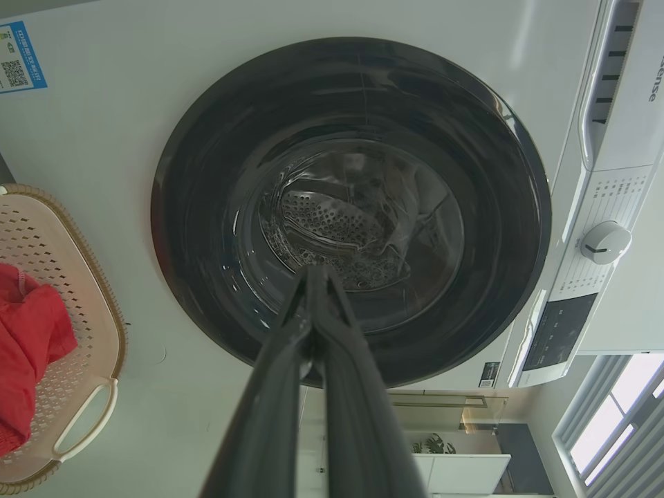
Estimate depth: pixel column 124, row 256. No need to be exact. Write numbers in words.
Four hundred sixty-one millimetres.
Where along the depth axis is pixel column 48, row 363, counting from the camera? No need to be exact. Write numbers in words.
Four hundred thirty-three millimetres.
Along the viewing direction, how far away is pixel column 48, row 427? No need to be exact. Write numbers in words.
Three hundred ninety-two millimetres.
How far does the camera sit from pixel column 518, row 86? No need to be exact. Write numbers in words.
Three hundred fifty-five millimetres.
How distant is pixel column 48, row 427 from pixel column 124, row 256? No need to be exact. Write numbers in words.
Two hundred forty-three millimetres.
In this picture, how far from the camera is pixel column 58, row 55? No need to be exact. Write numbers in words.
Three hundred fifty-one millimetres.
